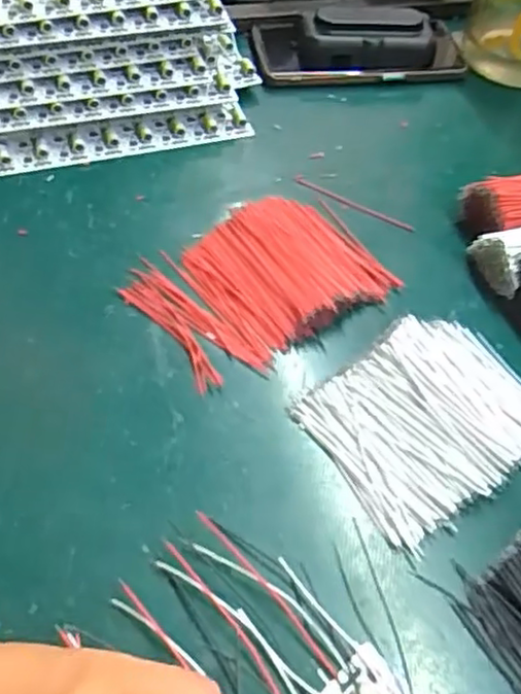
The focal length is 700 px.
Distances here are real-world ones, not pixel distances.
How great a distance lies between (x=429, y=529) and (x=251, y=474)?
83 millimetres

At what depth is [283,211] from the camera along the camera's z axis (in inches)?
16.05

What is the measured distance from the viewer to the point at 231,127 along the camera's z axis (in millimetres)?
473

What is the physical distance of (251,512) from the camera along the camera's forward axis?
31.5cm

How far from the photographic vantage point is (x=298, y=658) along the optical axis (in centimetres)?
28.5

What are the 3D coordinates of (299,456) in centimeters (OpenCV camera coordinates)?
(1.8, 5.1, 33.3)

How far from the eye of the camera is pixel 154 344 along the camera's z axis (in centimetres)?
36.5

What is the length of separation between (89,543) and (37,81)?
28.7 cm

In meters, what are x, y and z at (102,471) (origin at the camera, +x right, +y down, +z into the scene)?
(-0.071, 0.055, 0.324)

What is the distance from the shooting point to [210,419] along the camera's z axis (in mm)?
344

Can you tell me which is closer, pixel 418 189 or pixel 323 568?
pixel 323 568

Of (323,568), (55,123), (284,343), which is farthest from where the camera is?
(55,123)

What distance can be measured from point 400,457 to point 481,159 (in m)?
0.247

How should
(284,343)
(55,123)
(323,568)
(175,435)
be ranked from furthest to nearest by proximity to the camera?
(55,123), (284,343), (175,435), (323,568)

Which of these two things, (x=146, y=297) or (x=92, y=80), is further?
(x=92, y=80)

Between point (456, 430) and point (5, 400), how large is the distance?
0.701 ft

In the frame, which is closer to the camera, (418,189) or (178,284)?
(178,284)

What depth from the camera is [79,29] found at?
432mm

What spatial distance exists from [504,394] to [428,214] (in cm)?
14.2

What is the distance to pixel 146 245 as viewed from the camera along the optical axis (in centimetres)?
40.4

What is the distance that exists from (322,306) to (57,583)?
6.97 inches

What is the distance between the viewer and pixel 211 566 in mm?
302

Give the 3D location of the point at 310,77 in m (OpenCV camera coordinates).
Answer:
(0.037, -0.200, 0.504)
